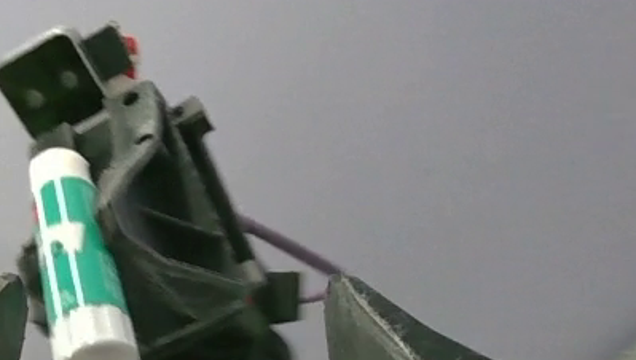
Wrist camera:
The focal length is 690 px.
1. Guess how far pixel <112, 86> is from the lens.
30.5 cm
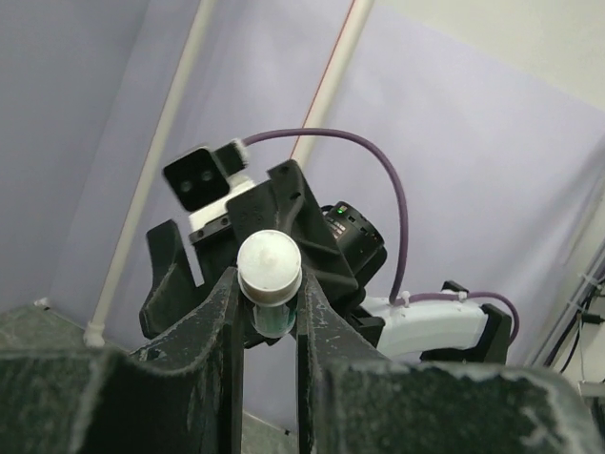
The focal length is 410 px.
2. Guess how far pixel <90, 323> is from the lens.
82.7 cm
